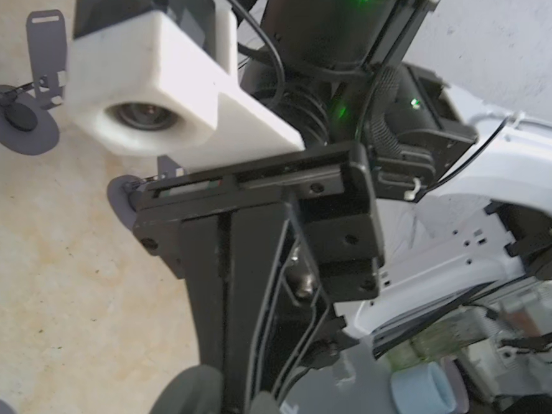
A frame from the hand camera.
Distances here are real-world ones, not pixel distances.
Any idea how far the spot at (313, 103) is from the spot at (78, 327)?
Approx. 32.0 centimetres.
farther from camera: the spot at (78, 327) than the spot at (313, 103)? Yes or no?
Yes.
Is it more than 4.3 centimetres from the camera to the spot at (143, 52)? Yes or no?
Yes.
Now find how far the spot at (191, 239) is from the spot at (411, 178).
Approx. 14.7 centimetres.
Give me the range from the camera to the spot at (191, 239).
Approx. 15.7 centimetres.
